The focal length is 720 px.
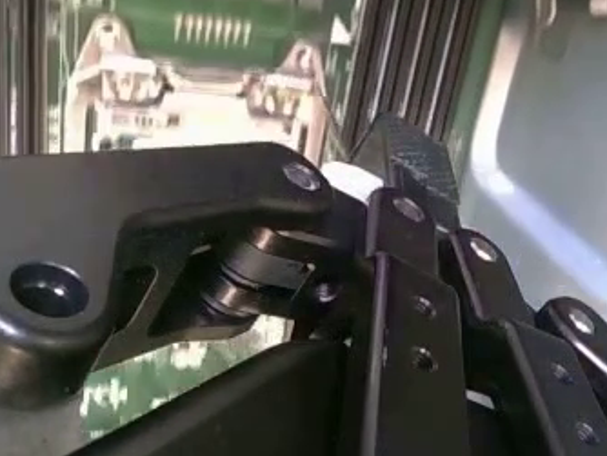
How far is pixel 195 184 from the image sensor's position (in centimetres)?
9.5

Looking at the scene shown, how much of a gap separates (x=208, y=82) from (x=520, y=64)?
3.84 inches

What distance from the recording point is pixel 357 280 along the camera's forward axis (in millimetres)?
103

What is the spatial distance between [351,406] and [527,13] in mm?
175

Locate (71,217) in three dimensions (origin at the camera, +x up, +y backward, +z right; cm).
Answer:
(0.1, -8.0, -2.5)

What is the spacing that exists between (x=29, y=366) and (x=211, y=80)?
0.15 metres

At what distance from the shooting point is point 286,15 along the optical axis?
208mm

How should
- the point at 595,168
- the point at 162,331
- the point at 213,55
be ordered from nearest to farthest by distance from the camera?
the point at 162,331 < the point at 595,168 < the point at 213,55

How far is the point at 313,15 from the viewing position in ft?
0.69

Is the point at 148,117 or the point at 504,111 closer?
the point at 148,117

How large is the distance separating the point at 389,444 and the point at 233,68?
160mm

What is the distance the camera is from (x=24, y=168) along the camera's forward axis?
0.272 ft

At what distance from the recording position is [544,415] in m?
0.08

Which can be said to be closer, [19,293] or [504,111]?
[19,293]

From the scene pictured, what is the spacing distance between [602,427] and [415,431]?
2.8cm

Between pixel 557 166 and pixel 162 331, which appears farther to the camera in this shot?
pixel 557 166

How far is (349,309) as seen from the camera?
10.0 cm

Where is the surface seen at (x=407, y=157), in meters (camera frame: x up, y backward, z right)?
(0.014, -0.144, 0.021)

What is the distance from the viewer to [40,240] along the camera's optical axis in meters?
0.07

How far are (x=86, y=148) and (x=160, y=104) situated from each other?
2.5 cm

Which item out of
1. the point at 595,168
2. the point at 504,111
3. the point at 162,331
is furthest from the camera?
the point at 504,111

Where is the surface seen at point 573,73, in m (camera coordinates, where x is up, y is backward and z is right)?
(0.044, -0.197, 0.077)

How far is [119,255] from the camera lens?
81 mm
